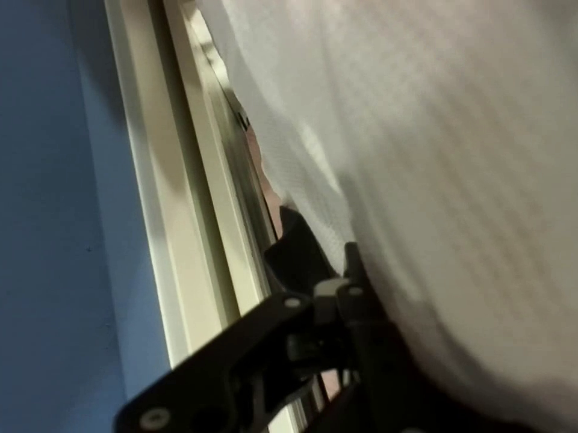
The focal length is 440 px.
the spot at pixel 73,69 depth value	25 centimeters
the spot at pixel 115,43 observed depth	31 centimeters
the spot at pixel 164,22 distance from viewpoint	47 centimeters
camera range to the spot at pixel 356,295	12 centimeters
depth reading for the spot at pixel 155,270	26 centimeters
camera depth of the spot at pixel 186,288	28 centimeters
the spot at pixel 310,353 z-depth	12 centimeters
